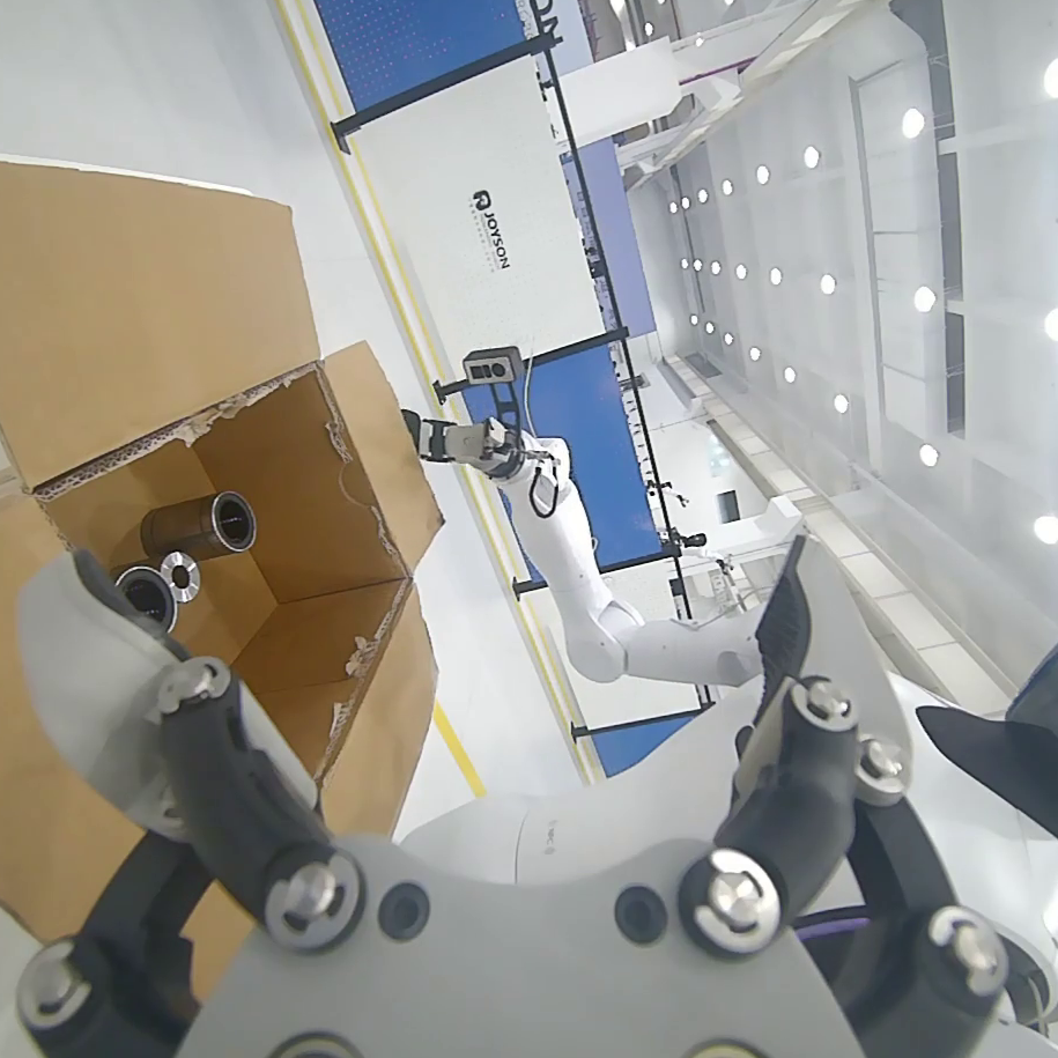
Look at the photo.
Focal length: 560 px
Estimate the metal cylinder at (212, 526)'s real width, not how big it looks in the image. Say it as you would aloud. Five centimetres
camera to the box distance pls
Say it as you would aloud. Twenty-six centimetres
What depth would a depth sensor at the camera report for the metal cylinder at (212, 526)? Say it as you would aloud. Forty-two centimetres
